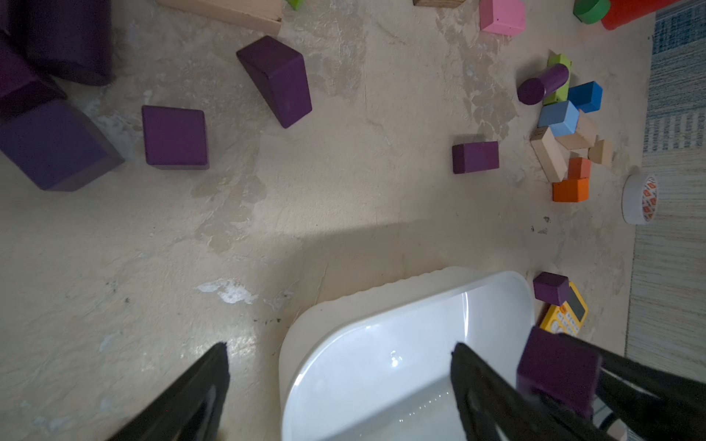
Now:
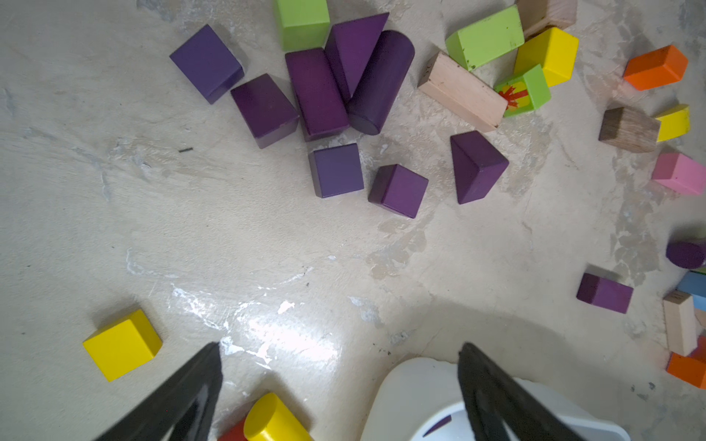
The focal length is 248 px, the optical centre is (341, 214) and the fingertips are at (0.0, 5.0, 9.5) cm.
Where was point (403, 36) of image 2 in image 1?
out of view
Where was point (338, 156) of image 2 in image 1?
[31, 125]
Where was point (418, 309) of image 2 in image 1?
[291, 260]
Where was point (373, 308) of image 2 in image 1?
[235, 284]
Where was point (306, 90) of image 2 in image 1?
out of view
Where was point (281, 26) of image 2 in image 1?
out of view
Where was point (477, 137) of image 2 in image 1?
[266, 42]
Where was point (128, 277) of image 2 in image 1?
out of view
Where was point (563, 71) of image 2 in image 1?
out of view
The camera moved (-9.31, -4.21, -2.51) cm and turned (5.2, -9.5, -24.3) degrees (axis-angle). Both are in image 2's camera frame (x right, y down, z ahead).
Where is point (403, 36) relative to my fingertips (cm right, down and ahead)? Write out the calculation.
Match in image 1: out of view, so can't triangulate
Depth: about 16.5 cm
Right of the camera: about 4.2 cm
Down from the camera: about -11.1 cm
From the fingertips = (right, down, depth) - fingertips = (4.2, -11.1, 16.5) - (0.0, 5.0, 9.5) = (4.2, -16.1, 7.0) cm
Between the fingers? no
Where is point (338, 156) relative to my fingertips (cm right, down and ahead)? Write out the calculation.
Match in image 1: (31, 125)
Lens distortion: small
Corrected for the turn = (31, 125) rotated by (-5.2, 9.5, 24.3) degrees = (173, 71)
Parallax in x = 173 - 338 = -165 px
Pixels from centre = 173 - 341 = -168 px
Depth = (focal length * move right - pixels from centre * move ahead) / parallax = (248 * (-9.31) - (-168) * (-2.51)) / (-165) = (-2308.88 - 421.68) / (-165) = -2730.56 / (-165) = 16.5 cm
Right of the camera: about -0.2 cm
Down from the camera: about -3.6 cm
From the fingertips = (right, down, depth) - fingertips = (-0.2, -3.6, 16.5) - (0.0, 5.0, 9.5) = (-0.2, -8.6, 7.0) cm
Between the fingers? no
